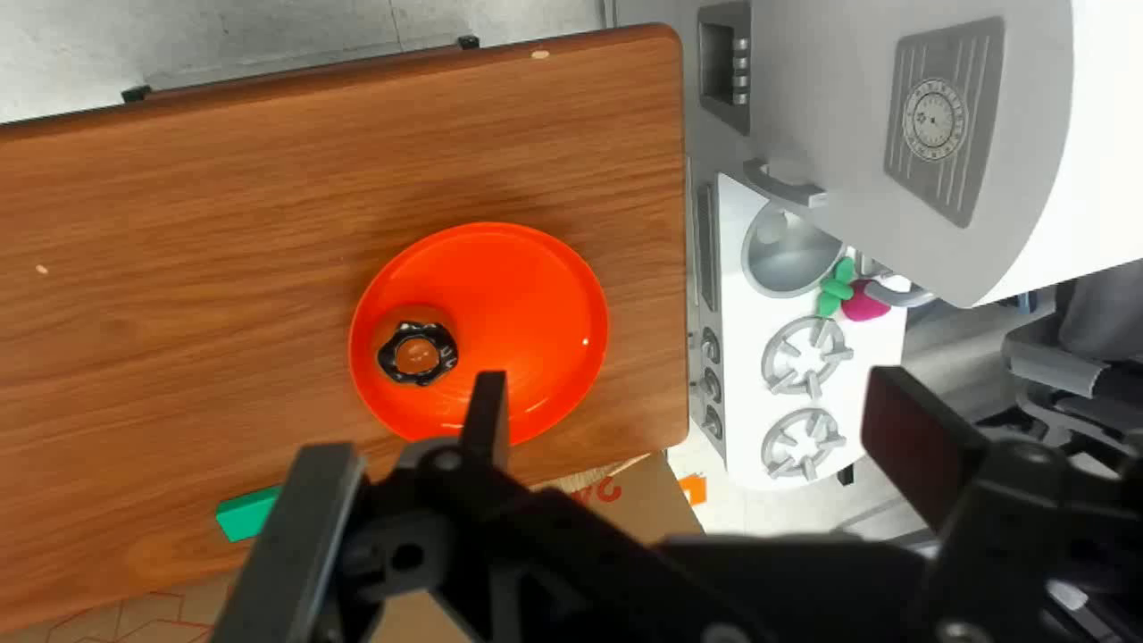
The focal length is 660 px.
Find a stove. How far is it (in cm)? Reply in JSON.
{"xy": [809, 403], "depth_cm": 108.6}
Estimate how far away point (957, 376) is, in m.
1.650
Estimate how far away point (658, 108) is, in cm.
43.4
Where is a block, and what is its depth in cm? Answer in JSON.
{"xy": [239, 517], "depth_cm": 48.8}
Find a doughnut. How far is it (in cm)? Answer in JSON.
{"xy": [415, 331], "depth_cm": 43.8}
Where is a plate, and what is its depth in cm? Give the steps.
Position in the image: (536, 295)
Edge pixels: (349, 329), (607, 336)
Span in pixels = sqrt((607 - 349)**2 + (336 - 329)**2) = 258 px
True span ~ 18.2 cm
Distance from the camera = focal length * true span / span in pixels = 660 * 18.2 / 258 = 46.6 cm
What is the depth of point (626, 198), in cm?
45.7
